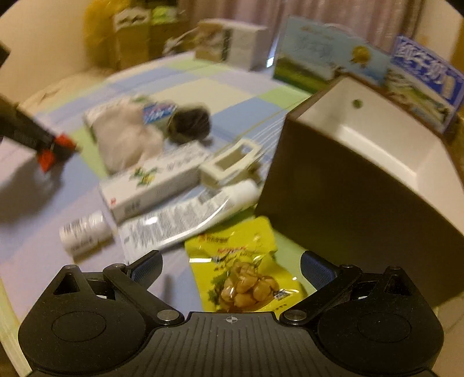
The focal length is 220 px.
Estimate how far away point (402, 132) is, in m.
0.324
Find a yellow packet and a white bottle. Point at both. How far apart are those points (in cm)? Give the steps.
Yellow packet: pixel (237, 274), depth ≈ 15.8 cm
White bottle: pixel (81, 235), depth ≈ 14.9 cm
Gap in the image plane ≈ 13.4 cm
Depth gap = 15.8 − 14.9 = 0.9 cm
Straight-line distance = √(gap in the image plane² + depth gap²) = √(13.4² + 0.9²) = 13.4 cm
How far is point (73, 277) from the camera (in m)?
0.067
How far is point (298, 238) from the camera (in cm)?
19.9
